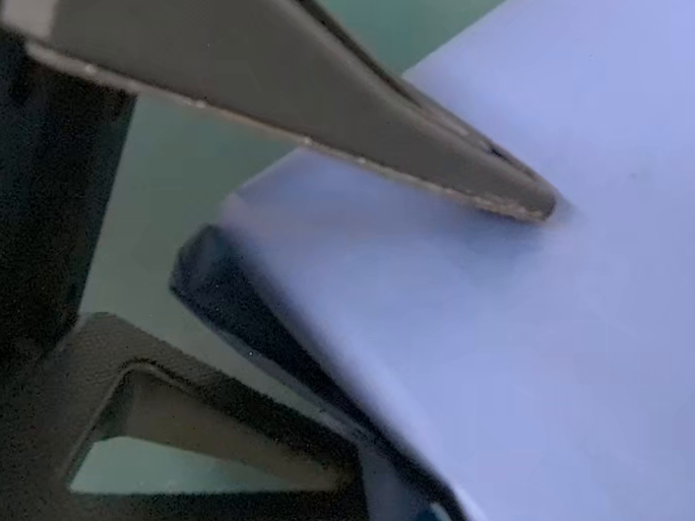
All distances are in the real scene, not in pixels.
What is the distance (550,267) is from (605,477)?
0.106 ft

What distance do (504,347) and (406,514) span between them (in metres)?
0.026

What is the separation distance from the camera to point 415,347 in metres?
0.104

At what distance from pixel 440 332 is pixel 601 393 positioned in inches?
0.97

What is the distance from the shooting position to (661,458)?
8.5 cm

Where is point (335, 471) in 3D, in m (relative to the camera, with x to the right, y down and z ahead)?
(-0.001, 0.037, 0.131)

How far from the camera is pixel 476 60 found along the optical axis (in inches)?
5.74

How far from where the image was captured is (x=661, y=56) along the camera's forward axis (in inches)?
5.17

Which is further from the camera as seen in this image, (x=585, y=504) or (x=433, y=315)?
(x=433, y=315)

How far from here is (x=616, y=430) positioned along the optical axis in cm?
8.8

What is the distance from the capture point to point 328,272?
116 mm

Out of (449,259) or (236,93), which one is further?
(449,259)

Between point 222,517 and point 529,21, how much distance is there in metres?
0.113

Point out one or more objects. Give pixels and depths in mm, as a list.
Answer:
- gift box (211,280): 137 mm

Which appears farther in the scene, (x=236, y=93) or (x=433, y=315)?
(x=433, y=315)

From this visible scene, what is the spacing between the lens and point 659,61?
131mm

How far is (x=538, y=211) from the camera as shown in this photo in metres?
0.108

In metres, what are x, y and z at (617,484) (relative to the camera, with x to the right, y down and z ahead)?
(0.034, 0.026, 0.084)
